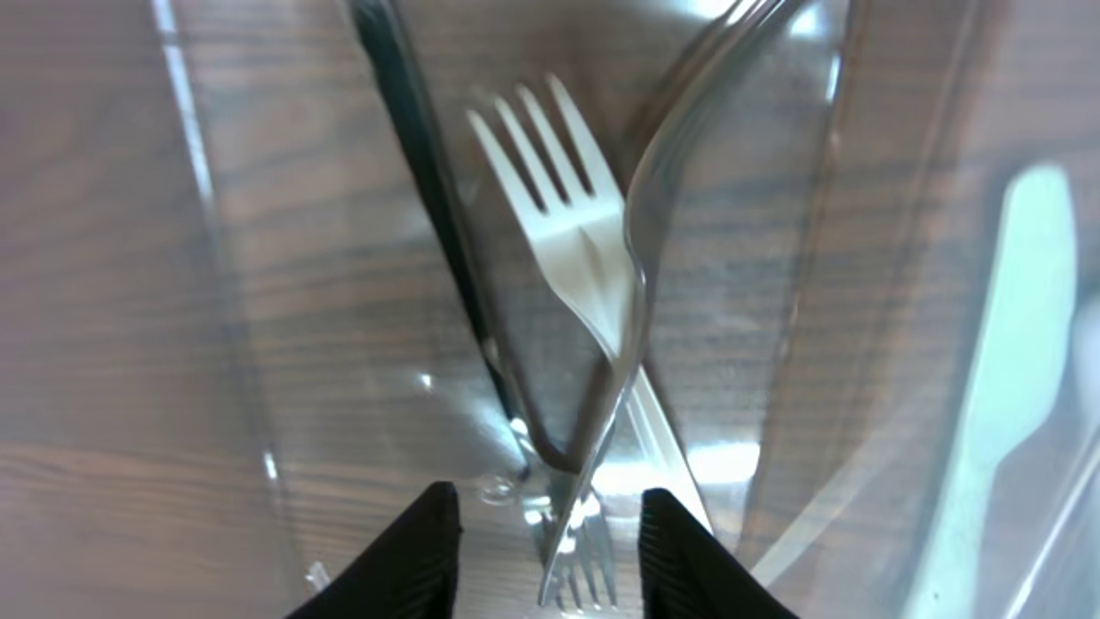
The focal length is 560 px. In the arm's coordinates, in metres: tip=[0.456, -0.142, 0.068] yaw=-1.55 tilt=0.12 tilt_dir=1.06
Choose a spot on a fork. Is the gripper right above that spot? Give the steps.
Fork: at (571, 229)
Where the gripper would land: (575, 336)
Offset right in the picture ≈ -0.001 m
Offset up in the picture ≈ 0.031 m
Picture right, in the arm's axes = (cos(yaw), sin(yaw)) = (cos(-1.55), sin(-1.55)) = (0.021, -1.000)
Picture up, in the arm's axes = (-sin(yaw), cos(yaw)) = (1.000, 0.021)
Move = offset right · picture right + offset up · picture up = -0.001 · (0.021, -1.000) + 0.031 · (1.000, 0.021) = (0.031, 0.002) m
Target = tip + move = (0.456, -0.142) + (0.031, 0.002) = (0.487, -0.140) m
Distance to move = √(0.031² + 0.002²) = 0.031 m
Lined up (within 0.02 m)? 0.031 ≥ 0.02, so no
